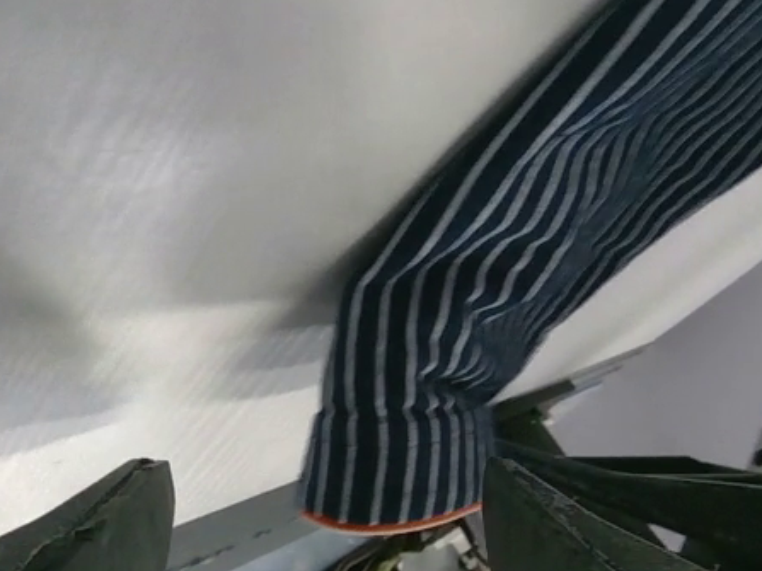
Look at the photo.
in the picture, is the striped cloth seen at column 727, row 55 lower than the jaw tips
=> No.
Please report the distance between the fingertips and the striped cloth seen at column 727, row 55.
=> My estimate: 11.5 cm.
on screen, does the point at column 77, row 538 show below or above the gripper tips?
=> In the photo, the point at column 77, row 538 is below the gripper tips.
